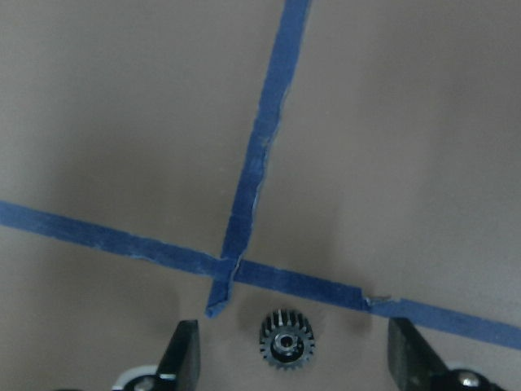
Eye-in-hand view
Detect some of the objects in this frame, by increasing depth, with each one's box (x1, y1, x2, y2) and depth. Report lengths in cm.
- blue tape: [206, 0, 310, 318]; 13.9 cm
- blue tape: [0, 201, 521, 350]; 15.1 cm
- black metal gear: [260, 309, 315, 369]; 15.4 cm

